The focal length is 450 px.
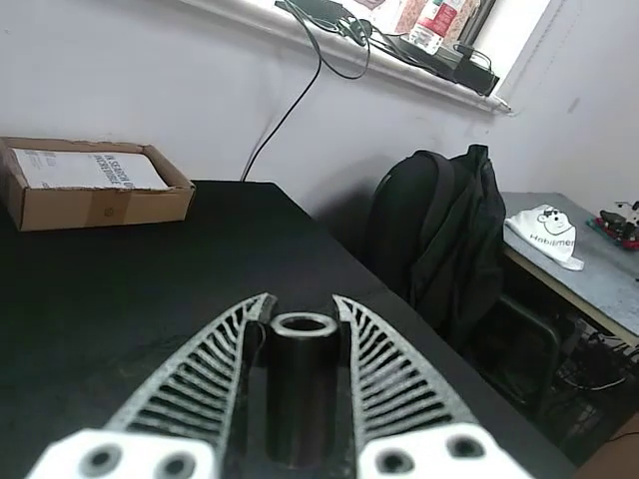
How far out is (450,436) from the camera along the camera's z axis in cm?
7.9

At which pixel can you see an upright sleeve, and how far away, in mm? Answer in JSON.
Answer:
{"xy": [302, 384], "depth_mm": 117}

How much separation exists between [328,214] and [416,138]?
28.4 cm

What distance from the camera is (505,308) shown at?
1.139 m

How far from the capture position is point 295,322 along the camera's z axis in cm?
12.5

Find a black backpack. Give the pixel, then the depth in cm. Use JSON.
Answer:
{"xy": [443, 239], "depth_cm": 99.6}

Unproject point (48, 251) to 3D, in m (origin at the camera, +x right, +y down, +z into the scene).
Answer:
(-0.267, 0.018, 0.452)

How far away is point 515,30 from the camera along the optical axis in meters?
1.152

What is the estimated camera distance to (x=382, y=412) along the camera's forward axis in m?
0.088

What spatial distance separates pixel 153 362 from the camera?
392 mm

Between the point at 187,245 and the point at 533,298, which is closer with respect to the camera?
the point at 187,245

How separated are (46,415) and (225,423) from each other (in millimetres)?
302

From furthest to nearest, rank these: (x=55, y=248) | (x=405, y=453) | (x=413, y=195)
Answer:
(x=413, y=195), (x=55, y=248), (x=405, y=453)

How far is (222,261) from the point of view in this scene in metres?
0.562

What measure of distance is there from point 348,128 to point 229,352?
0.818 meters

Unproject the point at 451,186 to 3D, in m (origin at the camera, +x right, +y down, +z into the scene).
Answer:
(0.288, -0.102, 0.966)

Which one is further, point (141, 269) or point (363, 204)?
point (363, 204)

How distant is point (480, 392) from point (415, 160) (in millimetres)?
508

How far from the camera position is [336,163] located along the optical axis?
0.925 m
